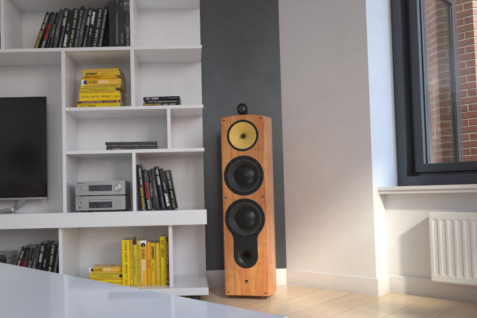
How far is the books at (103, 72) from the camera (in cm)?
300.7
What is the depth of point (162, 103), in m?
2.904
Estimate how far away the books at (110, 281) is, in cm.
281.0
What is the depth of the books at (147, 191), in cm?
291.6
